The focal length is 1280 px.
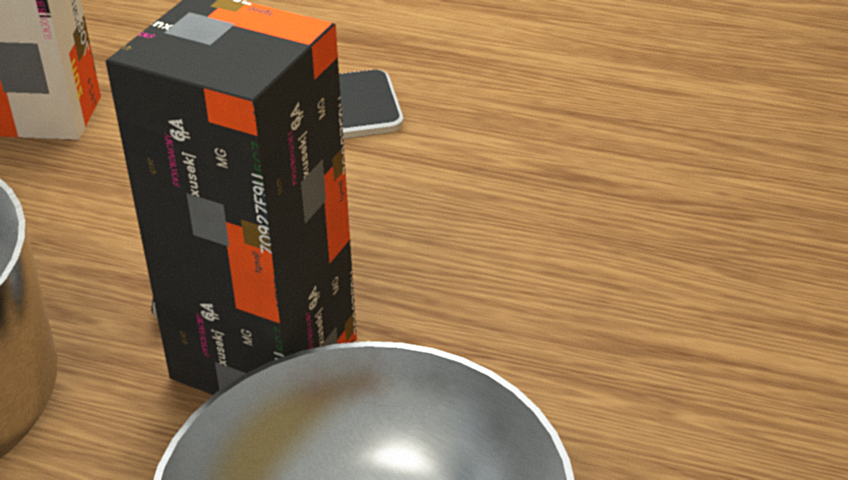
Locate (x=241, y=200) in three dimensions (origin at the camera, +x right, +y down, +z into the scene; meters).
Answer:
(-0.082, -0.018, 0.576)

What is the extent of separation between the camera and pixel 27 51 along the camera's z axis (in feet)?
2.690

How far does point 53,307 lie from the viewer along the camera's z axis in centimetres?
73.5

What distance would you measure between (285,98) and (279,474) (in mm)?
185

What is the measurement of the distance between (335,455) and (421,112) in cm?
31.9

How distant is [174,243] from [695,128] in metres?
0.397

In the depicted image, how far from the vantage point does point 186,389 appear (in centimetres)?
68.4

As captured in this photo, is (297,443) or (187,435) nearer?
(187,435)

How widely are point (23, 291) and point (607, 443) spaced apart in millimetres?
301

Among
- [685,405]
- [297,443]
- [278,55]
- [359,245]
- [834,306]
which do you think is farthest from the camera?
[359,245]

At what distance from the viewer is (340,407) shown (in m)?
0.635

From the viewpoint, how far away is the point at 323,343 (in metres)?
0.670

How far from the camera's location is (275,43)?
569mm

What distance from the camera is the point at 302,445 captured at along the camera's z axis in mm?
628

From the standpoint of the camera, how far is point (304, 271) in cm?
62.5

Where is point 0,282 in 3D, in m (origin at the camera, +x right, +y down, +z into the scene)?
(-0.201, 0.020, 0.609)

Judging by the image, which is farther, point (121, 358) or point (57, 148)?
point (57, 148)
